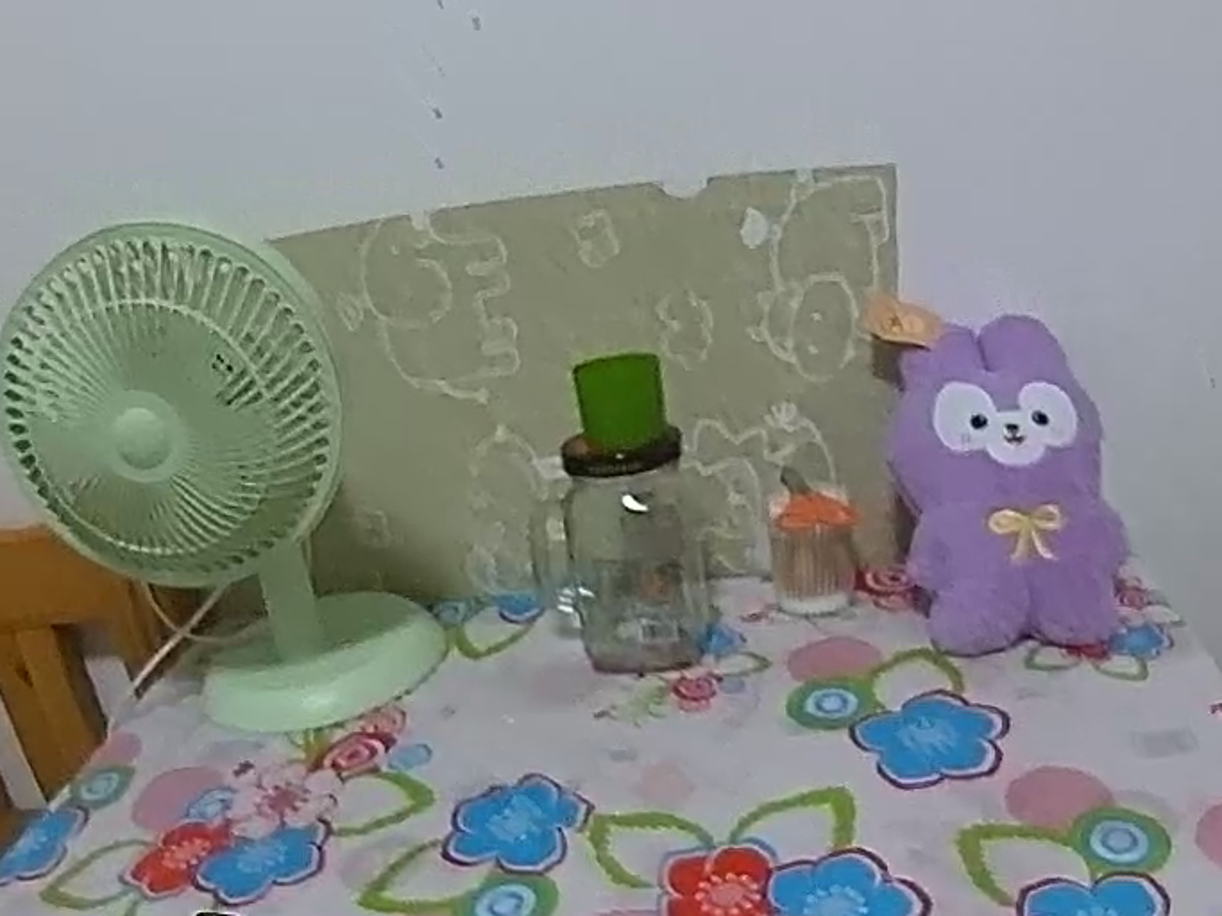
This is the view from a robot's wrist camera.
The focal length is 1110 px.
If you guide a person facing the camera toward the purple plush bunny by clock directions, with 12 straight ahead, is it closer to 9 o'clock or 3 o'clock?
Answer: 9 o'clock.
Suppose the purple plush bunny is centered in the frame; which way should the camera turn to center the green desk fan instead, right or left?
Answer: Left.
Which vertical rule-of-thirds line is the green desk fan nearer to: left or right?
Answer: Left.
